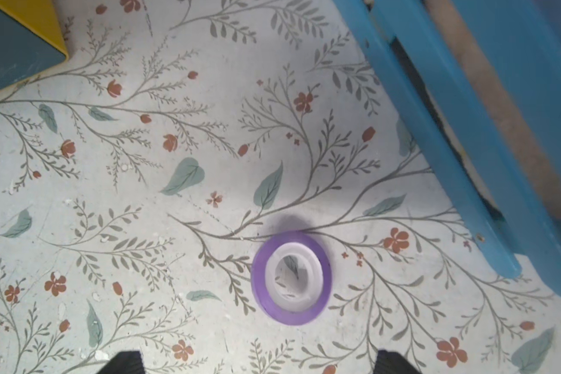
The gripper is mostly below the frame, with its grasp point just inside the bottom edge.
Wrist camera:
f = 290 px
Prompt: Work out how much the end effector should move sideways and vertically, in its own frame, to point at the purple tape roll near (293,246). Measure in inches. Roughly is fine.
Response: right 1, then down 1

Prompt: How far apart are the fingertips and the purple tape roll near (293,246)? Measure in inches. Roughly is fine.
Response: 4

